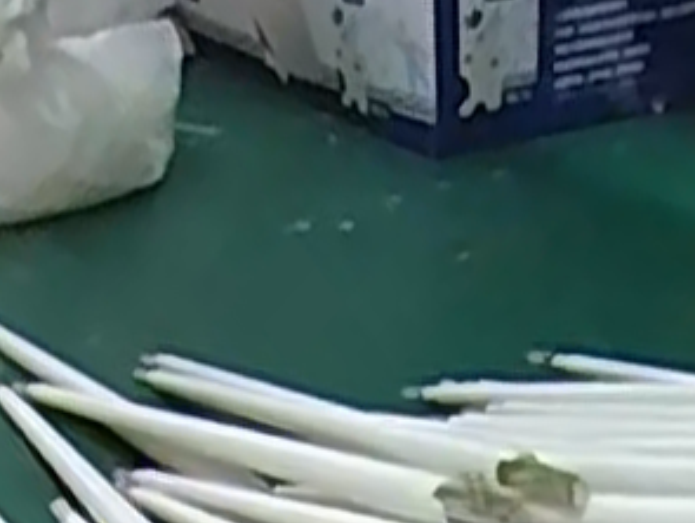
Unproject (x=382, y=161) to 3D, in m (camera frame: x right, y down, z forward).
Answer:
(0.015, -0.043, 0.729)

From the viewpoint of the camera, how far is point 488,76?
2.402ft

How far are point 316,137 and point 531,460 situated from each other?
1.387ft

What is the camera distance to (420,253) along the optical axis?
0.632 meters

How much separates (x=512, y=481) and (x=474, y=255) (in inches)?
10.87

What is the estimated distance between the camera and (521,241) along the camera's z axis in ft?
2.116

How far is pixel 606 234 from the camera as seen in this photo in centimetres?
65.1

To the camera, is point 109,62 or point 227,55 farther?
point 227,55

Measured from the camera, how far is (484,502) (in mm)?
363

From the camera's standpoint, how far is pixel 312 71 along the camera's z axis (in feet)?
2.651

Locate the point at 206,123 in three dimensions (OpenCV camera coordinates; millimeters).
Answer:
(-67, -65, 796)

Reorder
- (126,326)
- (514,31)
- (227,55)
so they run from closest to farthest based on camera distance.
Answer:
(126,326)
(514,31)
(227,55)

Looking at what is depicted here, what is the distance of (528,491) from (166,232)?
0.326 metres

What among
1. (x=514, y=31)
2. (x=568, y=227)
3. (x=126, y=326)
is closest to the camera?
(x=126, y=326)

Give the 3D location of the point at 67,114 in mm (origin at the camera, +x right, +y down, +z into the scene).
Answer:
(-105, -55, 634)

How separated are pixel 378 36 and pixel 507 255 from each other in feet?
0.524

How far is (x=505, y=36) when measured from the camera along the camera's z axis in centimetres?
72.8

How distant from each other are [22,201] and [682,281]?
252 mm

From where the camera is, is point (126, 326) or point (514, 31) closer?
point (126, 326)

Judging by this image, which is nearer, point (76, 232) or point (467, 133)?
point (76, 232)

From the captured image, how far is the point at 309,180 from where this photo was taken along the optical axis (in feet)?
2.332

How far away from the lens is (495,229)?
655 mm

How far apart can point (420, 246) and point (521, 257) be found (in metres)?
0.039
